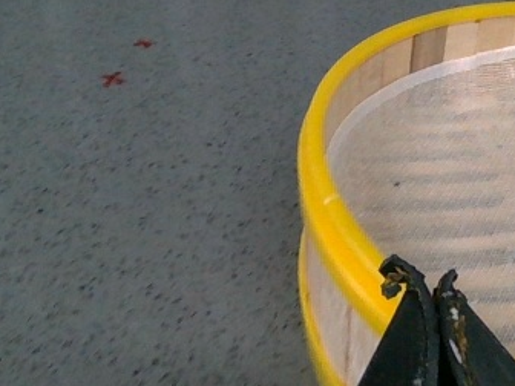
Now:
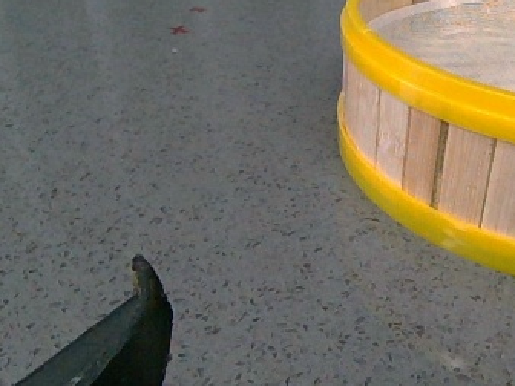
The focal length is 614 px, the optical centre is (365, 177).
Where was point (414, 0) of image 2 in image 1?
[413, 68]
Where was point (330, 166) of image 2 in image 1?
[284, 349]
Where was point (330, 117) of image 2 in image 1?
[293, 242]
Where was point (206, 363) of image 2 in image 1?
out of view
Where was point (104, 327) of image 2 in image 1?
on the gripper
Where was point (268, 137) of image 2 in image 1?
[202, 286]
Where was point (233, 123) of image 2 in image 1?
[157, 257]
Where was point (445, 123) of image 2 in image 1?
out of view
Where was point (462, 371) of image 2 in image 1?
out of view
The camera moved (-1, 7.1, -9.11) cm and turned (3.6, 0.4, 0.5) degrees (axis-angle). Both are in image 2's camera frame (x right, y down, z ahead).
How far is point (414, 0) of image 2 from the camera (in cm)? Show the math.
Match in image 1: (413, 68)
Lens distortion: small
With the camera's turn undone = (413, 68) rotated by (-3.6, -0.4, -0.5) degrees = (407, 107)
Shift in y = 107 - 0 = 107 px
Pixels from centre = 107 - 177 = -70 px
Depth = (focal length * move down - pixels from centre * move ahead) / shift = (614 * 7.1 - (-70) * (-9.11)) / 107 = (4359.4 - 637.7) / 107 = 3721.7 / 107 = 34.8 cm
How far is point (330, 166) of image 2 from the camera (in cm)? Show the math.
Match in image 1: (284, 349)
Lens distortion: small
With the camera's turn undone = (284, 349) rotated by (-3.6, -0.4, -0.5) degrees = (280, 392)
Shift in y = 392 - 166 = 226 px
Pixels from centre = 392 - 177 = 215 px
Depth = (focal length * move down - pixels from centre * move ahead) / shift = (614 * 7.1 - 215 * (-9.11)) / 226 = (4359.4 - (-1958.65)) / 226 = 6318.05 / 226 = 28.0 cm
